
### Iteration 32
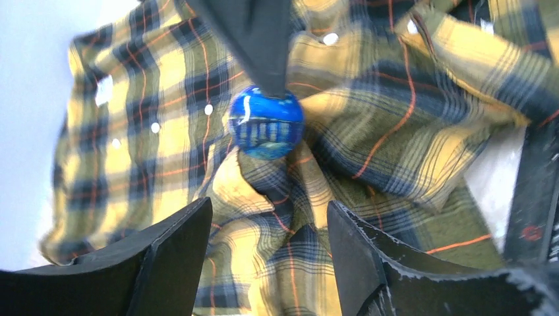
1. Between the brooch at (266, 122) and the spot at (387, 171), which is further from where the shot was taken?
the spot at (387, 171)
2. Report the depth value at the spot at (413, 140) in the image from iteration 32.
7.4 in
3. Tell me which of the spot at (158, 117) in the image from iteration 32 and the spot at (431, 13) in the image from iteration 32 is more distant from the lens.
the spot at (158, 117) in the image from iteration 32

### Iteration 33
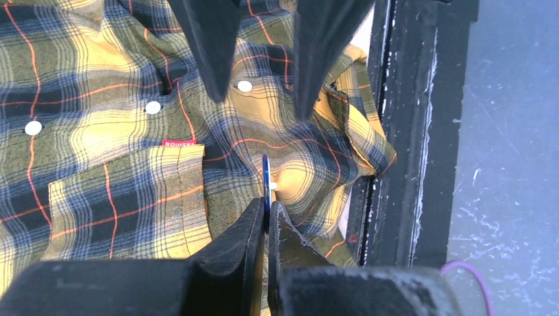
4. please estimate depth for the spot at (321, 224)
10.8 in

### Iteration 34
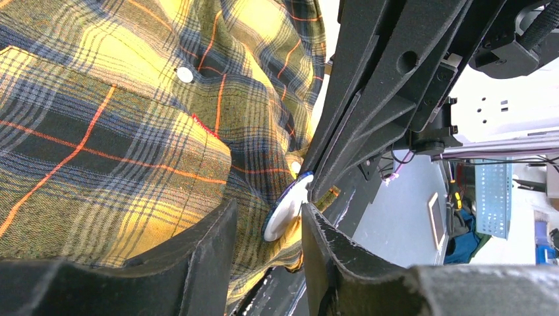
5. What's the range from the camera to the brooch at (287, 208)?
5.4 in

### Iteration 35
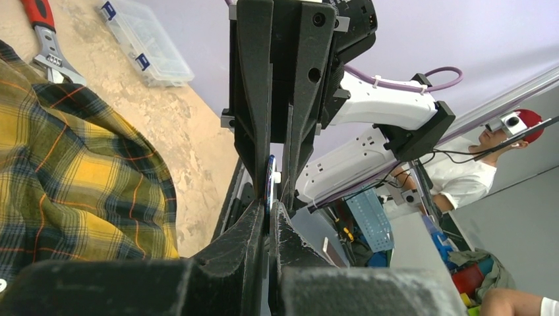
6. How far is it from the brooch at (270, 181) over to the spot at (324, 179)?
16.0 in
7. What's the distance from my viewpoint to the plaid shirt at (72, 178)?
14.4 in

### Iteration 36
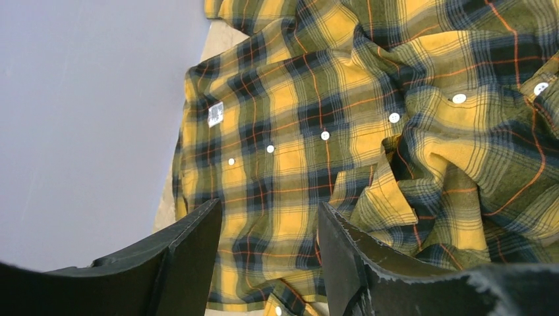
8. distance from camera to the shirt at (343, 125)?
15.9 in
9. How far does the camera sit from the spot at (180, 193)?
24.2 in
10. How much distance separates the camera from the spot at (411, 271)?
2.5 in
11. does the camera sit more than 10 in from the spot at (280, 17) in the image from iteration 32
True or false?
false
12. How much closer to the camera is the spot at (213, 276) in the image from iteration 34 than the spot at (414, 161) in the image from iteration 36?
6.5 in
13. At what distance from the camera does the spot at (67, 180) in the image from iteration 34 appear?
5.3 in
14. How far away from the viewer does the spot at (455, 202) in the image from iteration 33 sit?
14.3 in
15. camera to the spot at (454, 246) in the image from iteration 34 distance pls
51.3 in
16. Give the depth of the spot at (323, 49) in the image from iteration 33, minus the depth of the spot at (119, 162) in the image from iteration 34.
-0.9 in
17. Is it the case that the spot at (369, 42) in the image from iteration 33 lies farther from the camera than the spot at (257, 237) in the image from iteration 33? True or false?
true
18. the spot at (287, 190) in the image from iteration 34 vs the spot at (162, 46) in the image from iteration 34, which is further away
the spot at (162, 46) in the image from iteration 34
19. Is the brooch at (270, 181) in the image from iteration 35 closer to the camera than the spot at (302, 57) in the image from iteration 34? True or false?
true
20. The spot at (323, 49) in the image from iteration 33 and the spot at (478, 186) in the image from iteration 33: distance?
13.9 in
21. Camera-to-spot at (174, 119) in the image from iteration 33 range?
9.8 in
